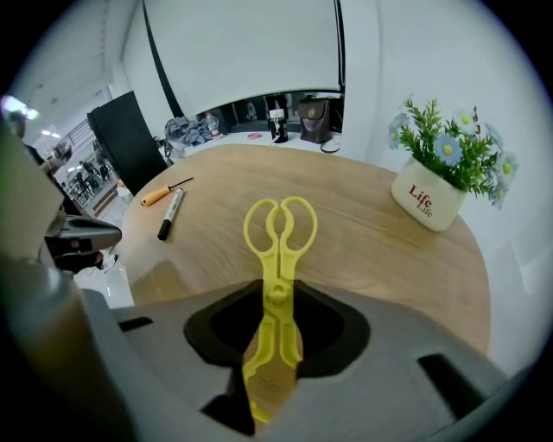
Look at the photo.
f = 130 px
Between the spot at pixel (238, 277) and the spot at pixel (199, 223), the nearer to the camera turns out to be the spot at pixel (238, 277).
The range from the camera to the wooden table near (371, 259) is 0.132 m.
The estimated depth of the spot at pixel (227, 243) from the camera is 0.172 m.
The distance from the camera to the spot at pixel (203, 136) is 0.902 m.
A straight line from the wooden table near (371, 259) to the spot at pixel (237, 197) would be 0.233 m long.
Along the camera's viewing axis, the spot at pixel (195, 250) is 0.169 m out.
